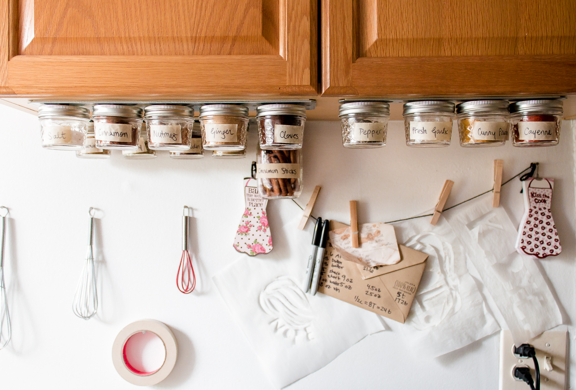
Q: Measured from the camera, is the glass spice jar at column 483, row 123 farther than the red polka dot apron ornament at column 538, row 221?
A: No.
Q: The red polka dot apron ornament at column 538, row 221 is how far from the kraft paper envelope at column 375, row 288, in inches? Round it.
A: Roughly 12 inches.
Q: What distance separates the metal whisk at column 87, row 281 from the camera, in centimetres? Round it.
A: It's roughly 84 centimetres from the lens.
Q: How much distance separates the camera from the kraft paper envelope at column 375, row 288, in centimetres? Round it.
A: It's 82 centimetres away.
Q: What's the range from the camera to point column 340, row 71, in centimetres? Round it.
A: Around 61 centimetres.
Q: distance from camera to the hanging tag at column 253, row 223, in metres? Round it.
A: It's roughly 0.83 metres from the lens.
